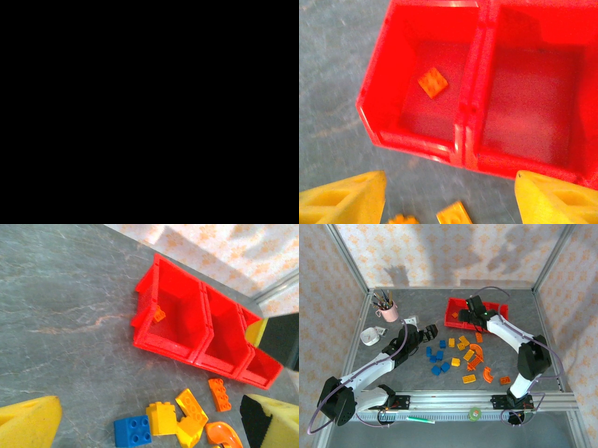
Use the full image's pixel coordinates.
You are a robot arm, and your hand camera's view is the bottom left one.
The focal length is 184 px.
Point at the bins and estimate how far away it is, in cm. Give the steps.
Pixel: (177, 303)
Edges: (138, 295), (275, 379)
Apparent span = sqrt((275 - 138)^2 + (379 - 295)^2) = 161 px
Physical span: about 36.9 cm
Depth = focal length * physical span / apparent span = 184 * 36.9 / 161 = 42.2 cm
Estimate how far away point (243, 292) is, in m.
0.759
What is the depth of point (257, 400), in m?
0.081
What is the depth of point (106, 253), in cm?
39.4
